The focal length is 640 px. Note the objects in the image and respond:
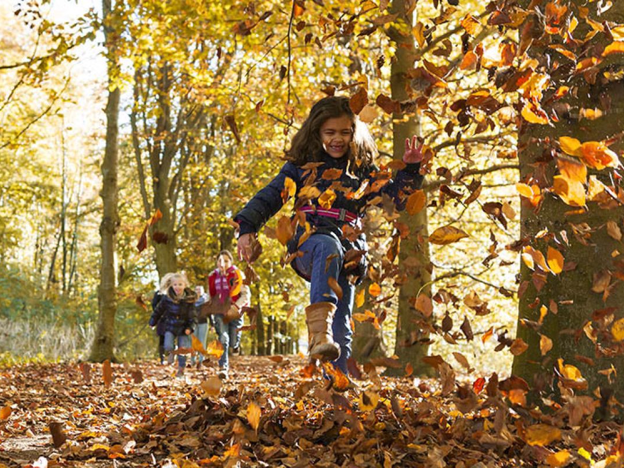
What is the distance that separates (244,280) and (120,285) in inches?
845

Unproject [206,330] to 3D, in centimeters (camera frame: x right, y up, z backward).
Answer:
(-163, -148, -972)

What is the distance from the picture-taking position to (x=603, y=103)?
2.95 metres

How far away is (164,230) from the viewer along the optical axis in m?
14.4

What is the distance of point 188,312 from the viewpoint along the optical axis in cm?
975

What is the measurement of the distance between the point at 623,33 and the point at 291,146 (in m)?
1.92

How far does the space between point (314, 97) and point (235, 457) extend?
35.4ft

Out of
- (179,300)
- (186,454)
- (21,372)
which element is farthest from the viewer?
(179,300)

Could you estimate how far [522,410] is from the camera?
2.60 meters

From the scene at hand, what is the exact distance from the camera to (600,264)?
3372 mm

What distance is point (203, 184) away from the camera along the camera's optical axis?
61.8 feet

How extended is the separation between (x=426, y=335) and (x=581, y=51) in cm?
160

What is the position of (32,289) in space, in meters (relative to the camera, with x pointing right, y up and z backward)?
(-8.25, -1.63, -18.29)

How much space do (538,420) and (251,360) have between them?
12.0 meters

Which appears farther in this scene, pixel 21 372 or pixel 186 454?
pixel 21 372

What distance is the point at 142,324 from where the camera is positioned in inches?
789

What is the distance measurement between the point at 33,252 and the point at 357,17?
29.7 meters

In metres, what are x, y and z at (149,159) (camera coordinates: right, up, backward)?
(-4.34, 1.99, -16.80)

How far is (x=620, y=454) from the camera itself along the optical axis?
2.10 metres

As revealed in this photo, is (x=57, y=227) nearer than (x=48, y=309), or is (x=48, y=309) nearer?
(x=48, y=309)

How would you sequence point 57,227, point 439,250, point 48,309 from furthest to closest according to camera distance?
point 57,227 → point 48,309 → point 439,250

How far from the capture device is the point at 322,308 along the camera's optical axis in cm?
306
